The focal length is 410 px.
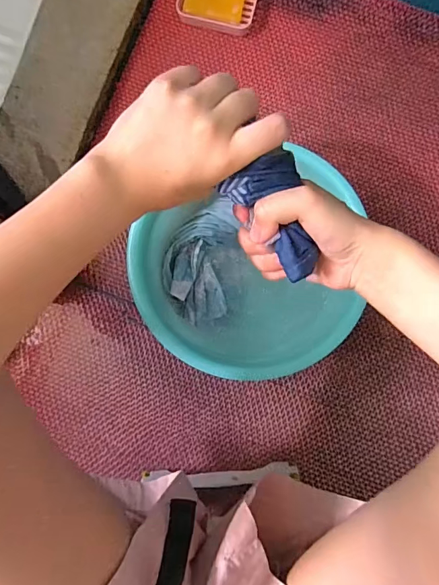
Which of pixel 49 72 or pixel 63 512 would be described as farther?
pixel 49 72

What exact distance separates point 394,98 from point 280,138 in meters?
0.563

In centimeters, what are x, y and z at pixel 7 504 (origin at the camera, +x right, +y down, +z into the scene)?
(-14.1, 14.1, 28.0)

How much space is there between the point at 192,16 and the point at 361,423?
0.736 metres

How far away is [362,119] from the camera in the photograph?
0.681 meters

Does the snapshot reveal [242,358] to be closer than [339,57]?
Yes

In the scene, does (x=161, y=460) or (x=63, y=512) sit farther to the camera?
(x=161, y=460)

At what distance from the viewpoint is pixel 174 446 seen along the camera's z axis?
2.192ft

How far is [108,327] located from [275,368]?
296 millimetres

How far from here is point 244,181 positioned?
0.264 metres

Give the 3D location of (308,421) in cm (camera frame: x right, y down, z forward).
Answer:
(14.2, 20.7, 66.4)

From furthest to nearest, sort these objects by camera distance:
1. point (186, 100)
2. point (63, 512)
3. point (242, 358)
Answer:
point (242, 358) > point (63, 512) > point (186, 100)

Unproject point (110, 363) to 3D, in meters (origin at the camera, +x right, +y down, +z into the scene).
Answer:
(-0.179, 0.116, 0.679)

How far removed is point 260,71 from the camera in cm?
71.1

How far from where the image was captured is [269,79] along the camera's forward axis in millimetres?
712

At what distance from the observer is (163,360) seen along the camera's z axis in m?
0.672

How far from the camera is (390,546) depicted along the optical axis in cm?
32.3

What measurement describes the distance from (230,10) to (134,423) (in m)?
0.709

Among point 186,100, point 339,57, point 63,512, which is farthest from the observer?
point 339,57

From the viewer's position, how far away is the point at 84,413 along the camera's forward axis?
0.672 meters

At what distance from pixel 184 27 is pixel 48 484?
0.718m

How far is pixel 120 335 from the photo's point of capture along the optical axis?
679 millimetres

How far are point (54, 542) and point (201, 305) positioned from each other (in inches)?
14.42
